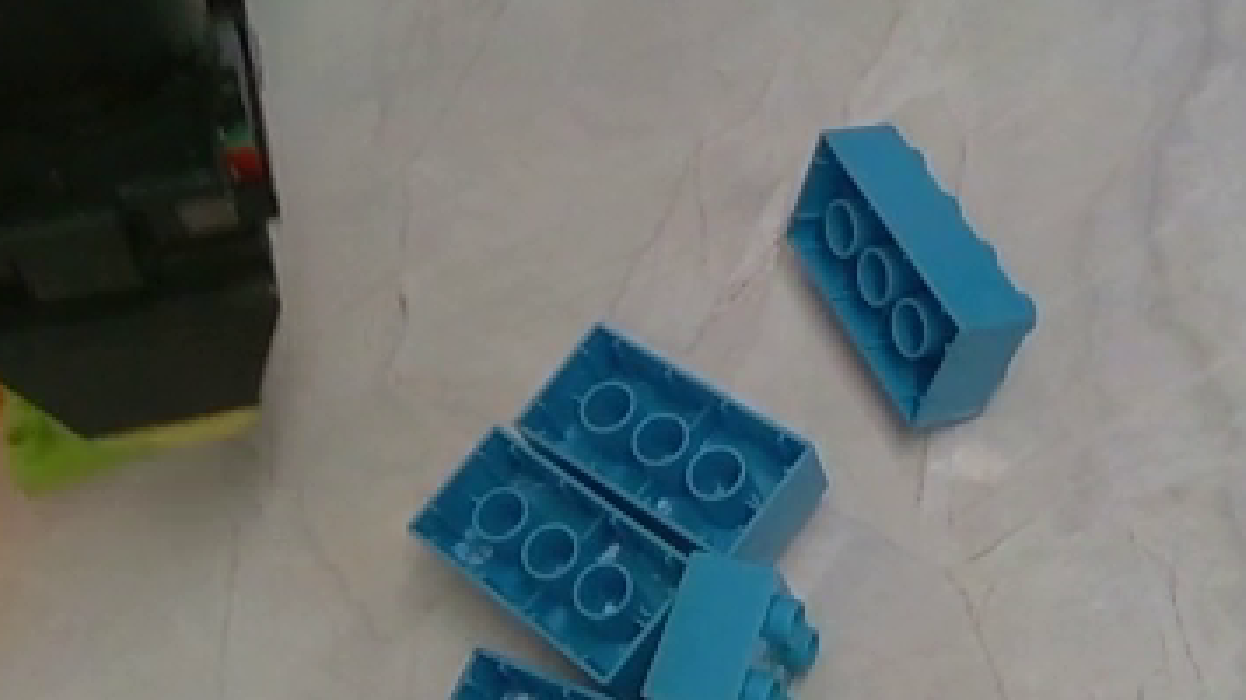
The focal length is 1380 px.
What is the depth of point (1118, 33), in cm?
34.0
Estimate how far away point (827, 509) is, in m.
0.308
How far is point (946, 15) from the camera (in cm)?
35.6
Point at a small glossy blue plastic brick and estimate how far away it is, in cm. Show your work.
Position in the image: (922, 295)
Opposite edges: (818, 147), (990, 394)
Apparent span = sqrt((990 - 818)^2 + (394 - 147)^2) = 301 px
True span ≈ 6.8 cm
Distance = focal length * true span / apparent span = 1380 * 6.8 / 301 = 31.2 cm
